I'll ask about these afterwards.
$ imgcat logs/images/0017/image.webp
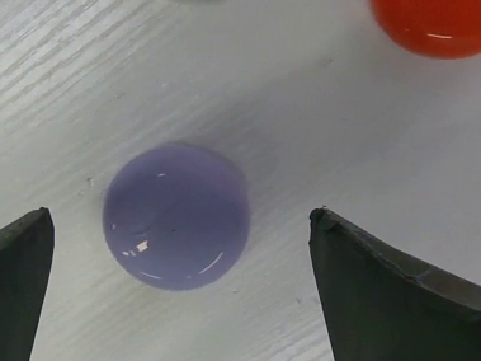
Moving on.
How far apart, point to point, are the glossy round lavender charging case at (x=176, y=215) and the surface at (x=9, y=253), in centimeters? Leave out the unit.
5.9
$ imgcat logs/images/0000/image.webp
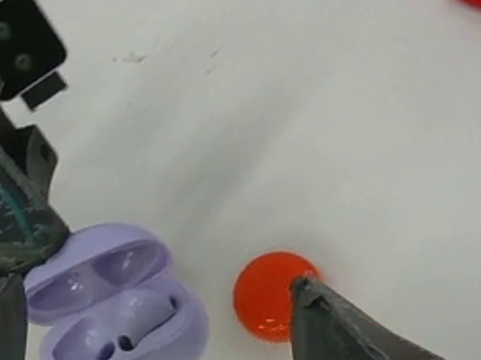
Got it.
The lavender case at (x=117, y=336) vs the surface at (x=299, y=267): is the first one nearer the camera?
yep
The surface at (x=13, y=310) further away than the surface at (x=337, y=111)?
nope
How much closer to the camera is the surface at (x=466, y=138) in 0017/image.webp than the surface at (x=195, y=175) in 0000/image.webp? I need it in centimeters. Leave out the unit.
26.7
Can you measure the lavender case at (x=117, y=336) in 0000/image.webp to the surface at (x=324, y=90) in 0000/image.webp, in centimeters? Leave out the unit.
28.9
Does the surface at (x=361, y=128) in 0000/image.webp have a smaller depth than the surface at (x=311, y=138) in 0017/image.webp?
nope
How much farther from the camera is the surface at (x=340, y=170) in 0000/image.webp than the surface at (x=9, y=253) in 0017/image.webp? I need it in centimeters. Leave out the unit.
30.2
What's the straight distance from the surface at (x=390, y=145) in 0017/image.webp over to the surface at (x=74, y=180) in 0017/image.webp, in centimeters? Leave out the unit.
10.9
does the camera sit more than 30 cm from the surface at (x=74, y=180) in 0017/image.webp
nope
